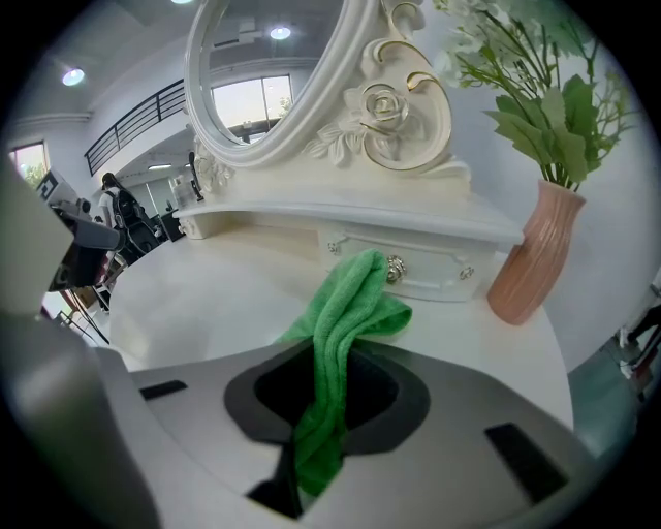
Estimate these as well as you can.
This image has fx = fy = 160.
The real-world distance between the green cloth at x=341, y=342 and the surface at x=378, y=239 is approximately 0.084 m.
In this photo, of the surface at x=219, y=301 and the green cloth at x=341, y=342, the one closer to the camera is the green cloth at x=341, y=342.
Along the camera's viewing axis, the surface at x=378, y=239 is 0.125 m out.
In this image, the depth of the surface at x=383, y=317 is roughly 0.097 m.
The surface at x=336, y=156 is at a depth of 0.210 m.
